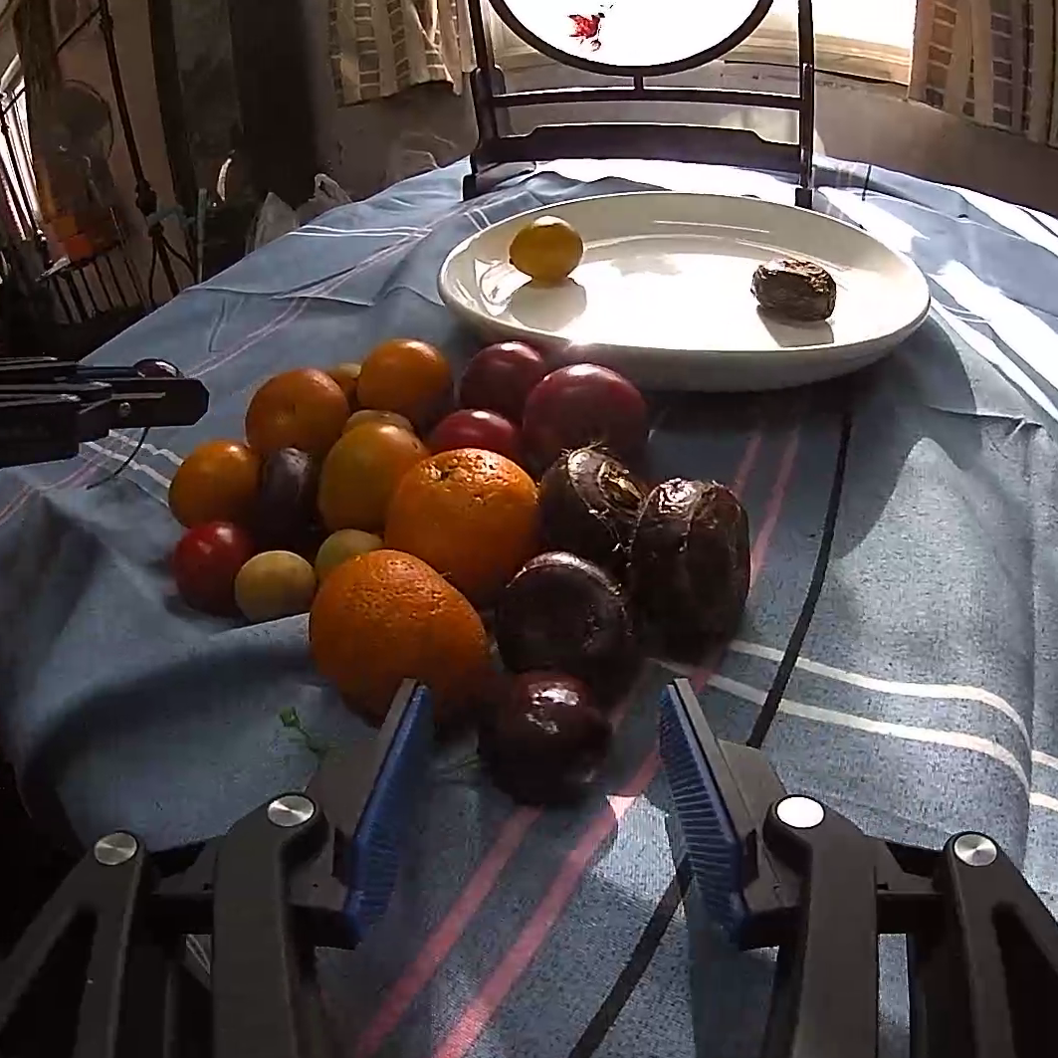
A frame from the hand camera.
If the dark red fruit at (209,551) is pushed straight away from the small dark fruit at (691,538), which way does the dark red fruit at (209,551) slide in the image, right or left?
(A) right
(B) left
B
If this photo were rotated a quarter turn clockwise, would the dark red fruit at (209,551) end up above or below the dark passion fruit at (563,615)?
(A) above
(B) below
A
